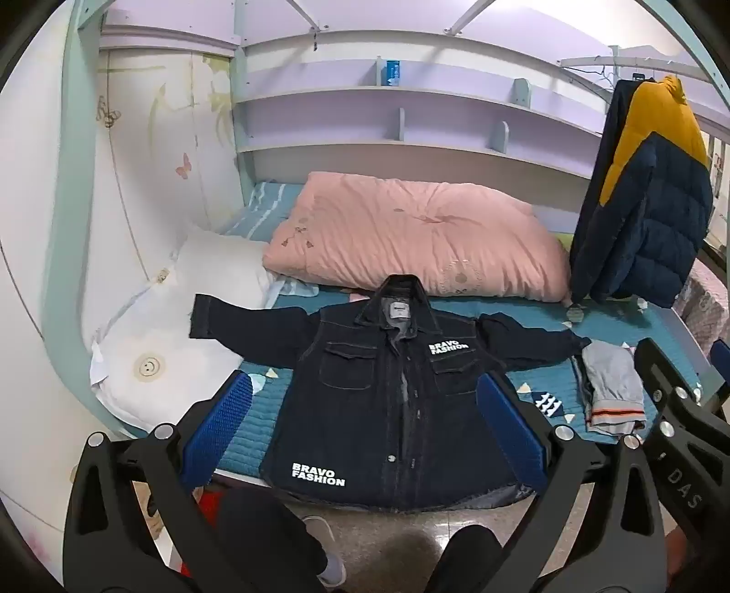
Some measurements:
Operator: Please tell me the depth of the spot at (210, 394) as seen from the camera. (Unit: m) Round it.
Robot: about 0.52 meters
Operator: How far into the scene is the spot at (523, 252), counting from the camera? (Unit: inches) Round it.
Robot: about 29 inches
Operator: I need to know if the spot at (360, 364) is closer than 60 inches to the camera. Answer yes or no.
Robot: yes
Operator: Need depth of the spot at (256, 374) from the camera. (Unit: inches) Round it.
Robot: about 24 inches
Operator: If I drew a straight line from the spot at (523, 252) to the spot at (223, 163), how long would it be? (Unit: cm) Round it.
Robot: about 120 centimeters
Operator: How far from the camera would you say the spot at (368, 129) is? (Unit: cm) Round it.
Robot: about 107 centimeters
